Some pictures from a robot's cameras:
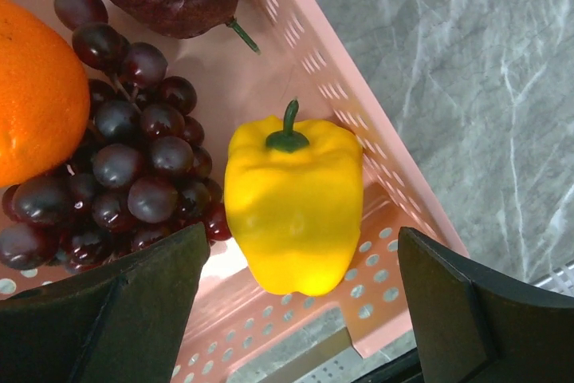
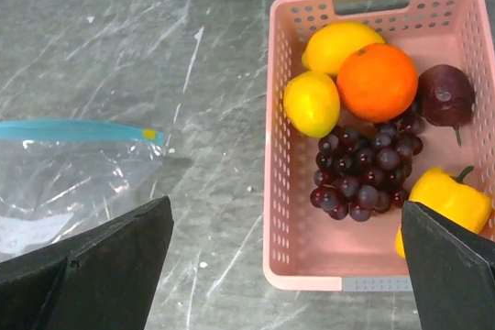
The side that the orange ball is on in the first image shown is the left.
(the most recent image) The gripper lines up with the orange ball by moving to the right.
